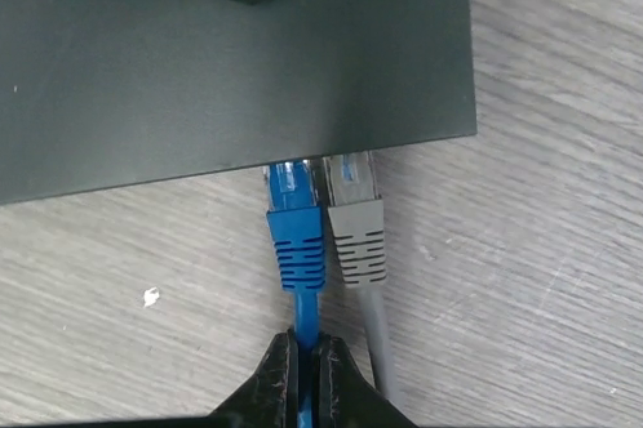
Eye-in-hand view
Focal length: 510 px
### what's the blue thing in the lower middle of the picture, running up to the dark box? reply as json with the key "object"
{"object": "ethernet cable"}

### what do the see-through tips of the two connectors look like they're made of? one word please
plastic

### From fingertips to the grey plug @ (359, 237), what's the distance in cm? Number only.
4.1

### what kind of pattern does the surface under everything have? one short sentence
it has a streaky grey wood-grain pattern.

